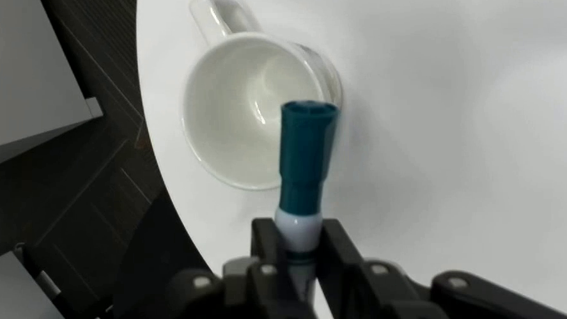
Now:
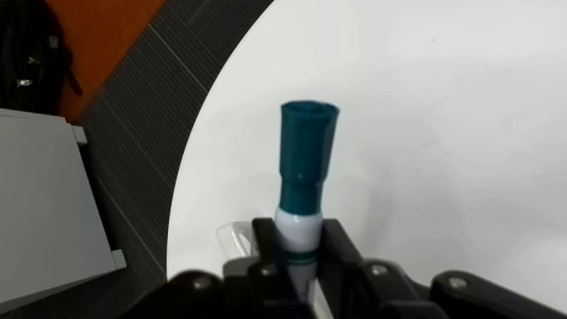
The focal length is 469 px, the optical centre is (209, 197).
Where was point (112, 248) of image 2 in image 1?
[86, 95]
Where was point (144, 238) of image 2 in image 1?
[118, 84]
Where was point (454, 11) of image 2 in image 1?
out of view
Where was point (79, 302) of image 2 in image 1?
[59, 155]
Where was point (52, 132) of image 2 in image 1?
out of view
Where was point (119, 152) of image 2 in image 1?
out of view
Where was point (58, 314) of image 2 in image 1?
[39, 169]
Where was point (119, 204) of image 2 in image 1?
[87, 47]
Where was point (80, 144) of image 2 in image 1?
out of view
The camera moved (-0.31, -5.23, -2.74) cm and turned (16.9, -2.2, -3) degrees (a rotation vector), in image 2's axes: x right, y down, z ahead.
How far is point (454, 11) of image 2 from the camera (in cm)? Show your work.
Match in image 1: out of view, so can't triangulate
Depth ≈ 32.9 cm
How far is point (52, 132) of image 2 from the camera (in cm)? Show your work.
Match in image 1: out of view, so can't triangulate
Depth ≈ 127.4 cm
